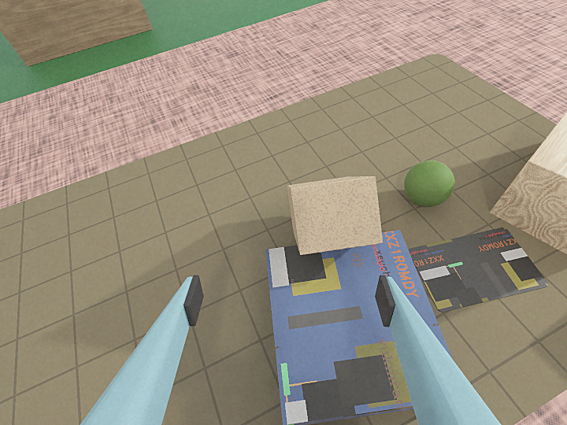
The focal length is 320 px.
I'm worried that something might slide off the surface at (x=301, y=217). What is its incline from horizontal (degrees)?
43
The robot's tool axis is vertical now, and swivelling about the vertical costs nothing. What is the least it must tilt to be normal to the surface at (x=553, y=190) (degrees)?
90
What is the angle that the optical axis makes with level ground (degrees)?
54
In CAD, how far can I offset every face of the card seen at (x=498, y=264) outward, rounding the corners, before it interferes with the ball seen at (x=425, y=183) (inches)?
1.2
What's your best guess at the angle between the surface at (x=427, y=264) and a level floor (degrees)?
0
